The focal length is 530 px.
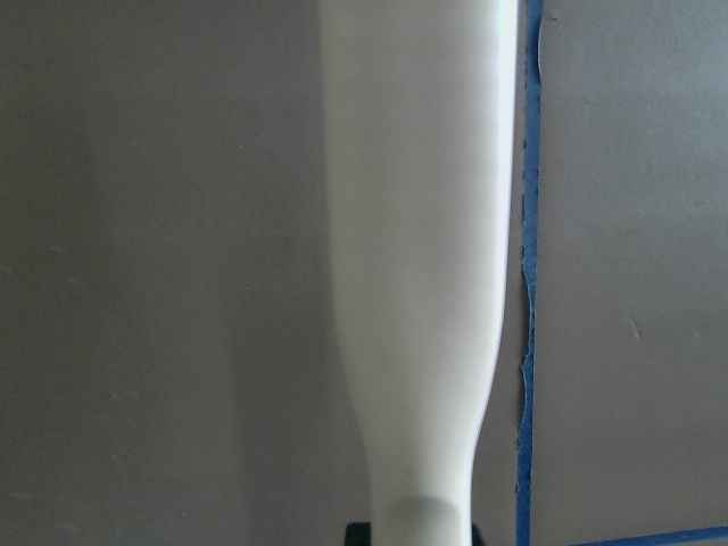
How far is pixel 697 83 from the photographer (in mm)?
339

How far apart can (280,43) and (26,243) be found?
0.620ft

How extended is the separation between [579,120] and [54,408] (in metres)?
0.38

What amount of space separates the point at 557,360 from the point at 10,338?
0.35 metres

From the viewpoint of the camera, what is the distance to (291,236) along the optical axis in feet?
1.06

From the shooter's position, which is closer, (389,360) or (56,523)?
(389,360)

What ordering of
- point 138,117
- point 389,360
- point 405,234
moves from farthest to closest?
point 138,117
point 405,234
point 389,360

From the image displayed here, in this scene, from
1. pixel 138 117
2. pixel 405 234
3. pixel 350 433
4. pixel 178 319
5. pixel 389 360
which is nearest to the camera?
pixel 389 360

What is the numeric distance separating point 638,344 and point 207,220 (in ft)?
0.98

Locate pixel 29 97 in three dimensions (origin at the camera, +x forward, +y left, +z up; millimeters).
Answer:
(295, 190, 98)

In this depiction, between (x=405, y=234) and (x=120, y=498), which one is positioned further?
(x=120, y=498)

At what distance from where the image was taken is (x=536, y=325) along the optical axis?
1.155ft

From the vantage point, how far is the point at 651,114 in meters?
0.34

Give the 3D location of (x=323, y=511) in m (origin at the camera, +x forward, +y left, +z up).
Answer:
(0.354, 0.028, -0.162)

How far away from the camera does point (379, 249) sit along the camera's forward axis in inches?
6.79

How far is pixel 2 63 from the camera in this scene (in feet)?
0.95

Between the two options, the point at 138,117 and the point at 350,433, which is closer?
the point at 138,117

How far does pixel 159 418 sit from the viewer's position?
1.089ft

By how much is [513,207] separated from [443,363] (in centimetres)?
21.8

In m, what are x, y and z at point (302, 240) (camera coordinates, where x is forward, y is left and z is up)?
(0.326, 0.039, 0.019)

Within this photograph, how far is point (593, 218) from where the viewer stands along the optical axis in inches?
13.58

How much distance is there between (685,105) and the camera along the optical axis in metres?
0.34

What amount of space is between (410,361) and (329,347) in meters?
0.20
